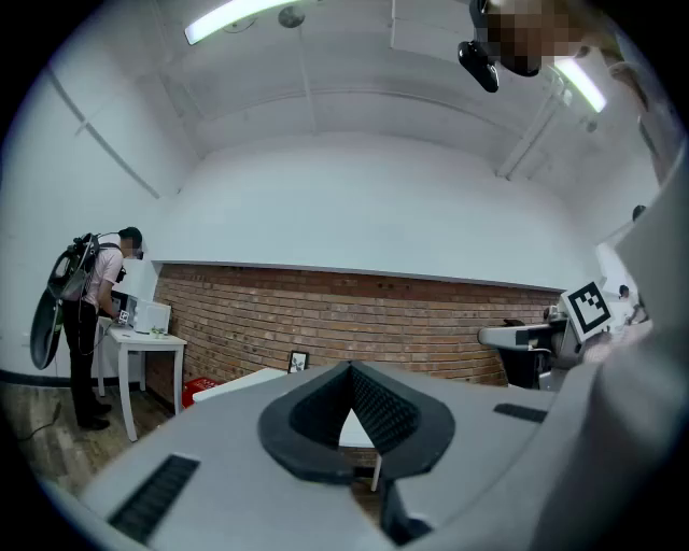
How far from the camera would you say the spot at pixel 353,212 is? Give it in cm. about 110.7 centimeters
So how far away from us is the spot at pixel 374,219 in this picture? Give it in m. about 1.084 meters
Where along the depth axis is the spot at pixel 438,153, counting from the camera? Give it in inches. about 51.8 inches
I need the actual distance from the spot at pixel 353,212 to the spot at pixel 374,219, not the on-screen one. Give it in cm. about 15.3 centimeters
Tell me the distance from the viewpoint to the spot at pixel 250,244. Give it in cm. about 106.6 centimeters
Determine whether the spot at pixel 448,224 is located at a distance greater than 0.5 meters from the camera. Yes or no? yes
